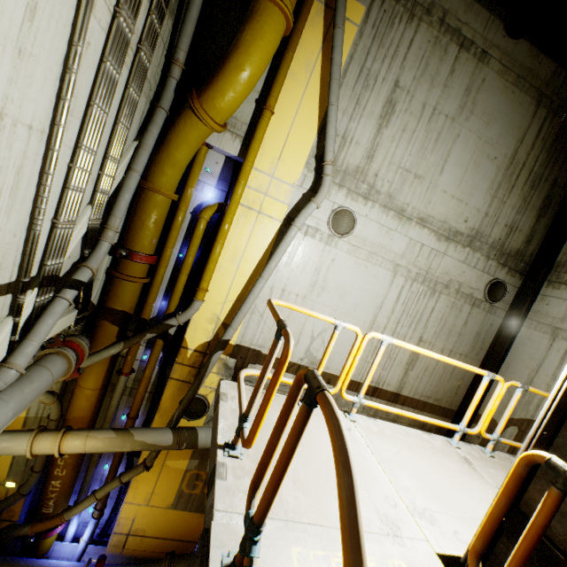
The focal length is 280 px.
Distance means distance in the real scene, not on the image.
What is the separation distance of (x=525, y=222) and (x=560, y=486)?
9.68 metres

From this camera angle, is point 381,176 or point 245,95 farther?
point 381,176

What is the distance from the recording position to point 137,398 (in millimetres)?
7652

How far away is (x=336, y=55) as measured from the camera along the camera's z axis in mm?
6254

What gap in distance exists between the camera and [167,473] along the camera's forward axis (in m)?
8.21

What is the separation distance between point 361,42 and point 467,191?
16.1 ft

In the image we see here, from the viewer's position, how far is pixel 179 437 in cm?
681

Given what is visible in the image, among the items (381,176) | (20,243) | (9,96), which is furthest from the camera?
(381,176)

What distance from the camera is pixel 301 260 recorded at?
7.72 m

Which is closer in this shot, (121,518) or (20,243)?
(20,243)

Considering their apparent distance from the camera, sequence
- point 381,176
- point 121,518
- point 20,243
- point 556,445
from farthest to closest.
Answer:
point 121,518 > point 381,176 > point 20,243 > point 556,445

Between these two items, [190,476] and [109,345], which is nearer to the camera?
[109,345]

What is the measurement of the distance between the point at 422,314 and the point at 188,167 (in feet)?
26.0

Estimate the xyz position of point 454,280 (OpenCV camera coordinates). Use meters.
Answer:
(5.26, -0.10, 8.75)

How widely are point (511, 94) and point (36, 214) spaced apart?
447 inches

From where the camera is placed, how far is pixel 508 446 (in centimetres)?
820

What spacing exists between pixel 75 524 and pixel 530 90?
17.8 meters

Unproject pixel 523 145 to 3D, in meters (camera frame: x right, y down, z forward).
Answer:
(7.01, -4.03, 8.30)

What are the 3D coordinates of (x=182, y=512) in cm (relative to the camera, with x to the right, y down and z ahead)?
(-303, 691, 855)

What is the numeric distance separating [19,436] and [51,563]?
156 inches

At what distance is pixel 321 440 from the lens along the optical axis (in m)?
3.40

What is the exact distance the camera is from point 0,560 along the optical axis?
22.7 ft

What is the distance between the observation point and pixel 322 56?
22.4 feet
